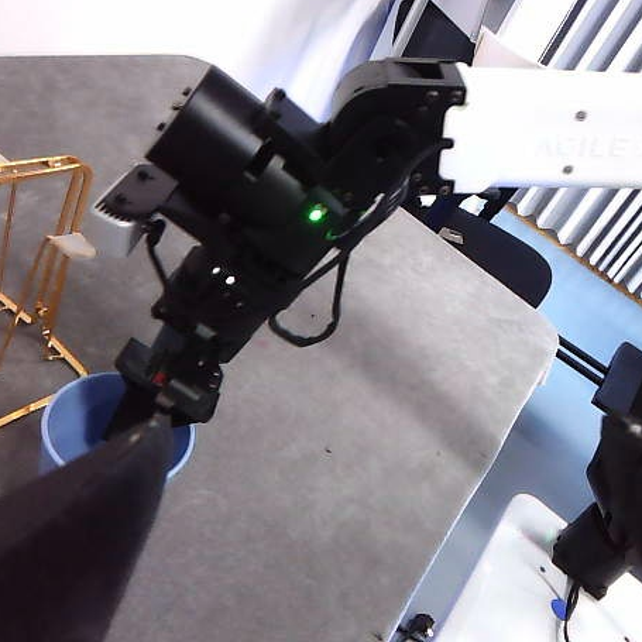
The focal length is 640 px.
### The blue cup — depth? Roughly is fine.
about 39 cm

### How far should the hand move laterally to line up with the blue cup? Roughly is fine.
left 19 cm

